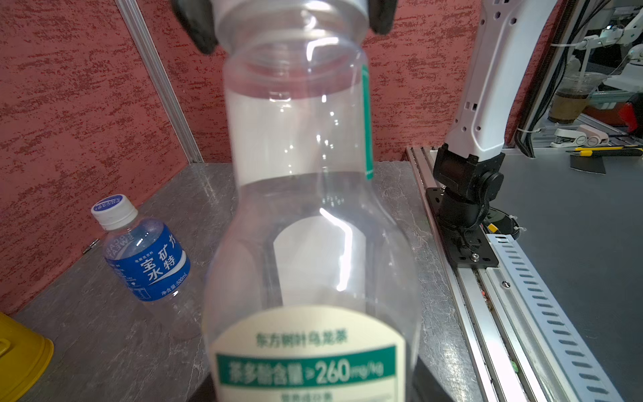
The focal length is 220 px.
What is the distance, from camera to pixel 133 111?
2.014 feet

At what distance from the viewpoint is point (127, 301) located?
0.381 meters

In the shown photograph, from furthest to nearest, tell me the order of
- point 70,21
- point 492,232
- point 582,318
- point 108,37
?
1. point 108,37
2. point 70,21
3. point 492,232
4. point 582,318

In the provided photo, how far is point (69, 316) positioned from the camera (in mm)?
369

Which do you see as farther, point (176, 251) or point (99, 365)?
point (99, 365)

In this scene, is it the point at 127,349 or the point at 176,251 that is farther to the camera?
the point at 127,349

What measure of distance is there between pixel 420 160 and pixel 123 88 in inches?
32.04

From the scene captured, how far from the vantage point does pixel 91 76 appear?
0.517 m

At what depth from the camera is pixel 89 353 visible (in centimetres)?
32.1

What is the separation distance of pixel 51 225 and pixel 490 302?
2.632 ft

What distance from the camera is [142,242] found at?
240mm

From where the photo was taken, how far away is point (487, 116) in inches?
11.17

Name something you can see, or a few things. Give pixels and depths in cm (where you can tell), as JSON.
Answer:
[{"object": "clear bottle", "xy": [306, 156]}, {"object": "blue-labelled bottle", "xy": [149, 264], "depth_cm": 24.5}, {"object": "blue-and-white cap", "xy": [112, 208], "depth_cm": 22.1}]

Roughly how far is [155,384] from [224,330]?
1.157 feet

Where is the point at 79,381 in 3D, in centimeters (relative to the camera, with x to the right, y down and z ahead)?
(-31.4, 22.3, 29.5)

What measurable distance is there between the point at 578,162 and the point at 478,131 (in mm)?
487

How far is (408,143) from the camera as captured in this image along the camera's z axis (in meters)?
0.695

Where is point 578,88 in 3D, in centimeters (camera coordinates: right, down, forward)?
(72.0, -28.9, 62.7)
